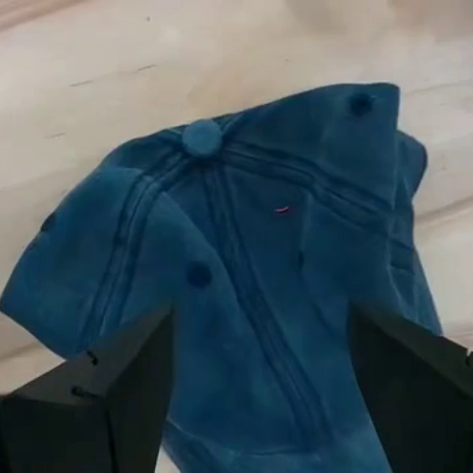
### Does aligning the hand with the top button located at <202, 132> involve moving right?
Nope

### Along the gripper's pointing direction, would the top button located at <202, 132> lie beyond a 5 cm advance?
Yep

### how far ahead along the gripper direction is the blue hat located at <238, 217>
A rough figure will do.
Approximately 3 in

